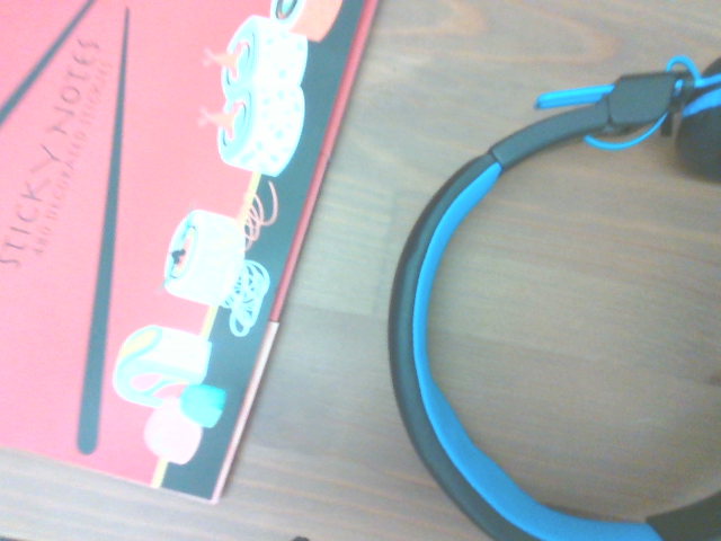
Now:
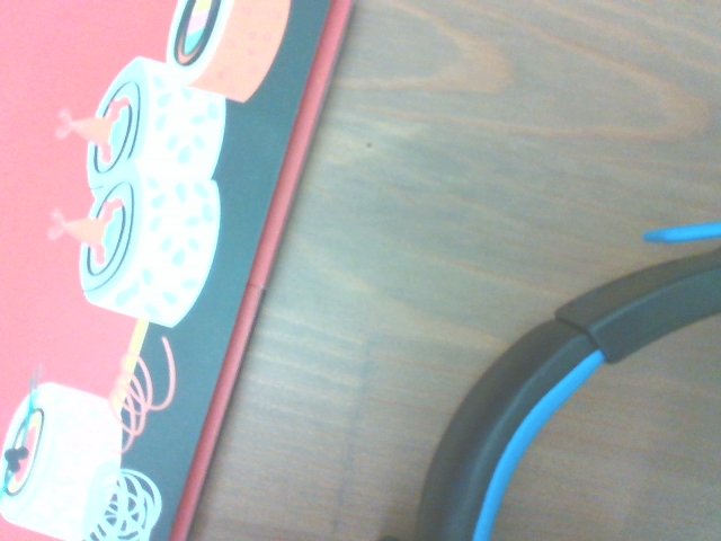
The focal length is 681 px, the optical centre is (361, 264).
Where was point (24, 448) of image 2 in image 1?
[183, 249]
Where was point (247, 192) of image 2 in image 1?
[319, 94]
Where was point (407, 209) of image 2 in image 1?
[419, 109]
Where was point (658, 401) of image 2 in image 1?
[585, 230]
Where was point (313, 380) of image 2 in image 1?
[361, 217]
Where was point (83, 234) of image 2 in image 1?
[220, 122]
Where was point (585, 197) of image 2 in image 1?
[535, 101]
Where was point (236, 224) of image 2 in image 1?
[313, 114]
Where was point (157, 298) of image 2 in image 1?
[265, 159]
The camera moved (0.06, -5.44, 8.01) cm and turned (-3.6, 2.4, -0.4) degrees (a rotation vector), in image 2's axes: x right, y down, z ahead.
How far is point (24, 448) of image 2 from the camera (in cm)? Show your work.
Same point in image 1: (183, 249)
Lens distortion: small
With the camera's turn undone = (183, 249) rotated by (3.6, -2.4, 0.4) degrees = (152, 204)
Disparity in y = 204 - 448 = -244 px
Pixels from centre = 204 - 264 = -60 px
Depth = (focal length * move down - pixels from centre * move ahead) / disparity = (681 * (-5.44) - (-60) * 8.01) / (-244) = (-3704.64 - (-480.6)) / (-244) = -3224.04 / (-244) = 13.2 cm
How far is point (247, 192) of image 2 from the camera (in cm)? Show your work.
Same point in image 1: (319, 94)
Lens distortion: small
With the camera's turn undone = (319, 94) rotated by (3.6, -2.4, 0.4) degrees = (291, 47)
Disparity in y = 47 - 192 = -145 px
Pixels from centre = 47 - 264 = -217 px
Depth = (focal length * move down - pixels from centre * move ahead) / disparity = (681 * (-5.44) - (-217) * 8.01) / (-145) = (-3704.64 - (-1738.17)) / (-145) = -1966.47 / (-145) = 13.6 cm
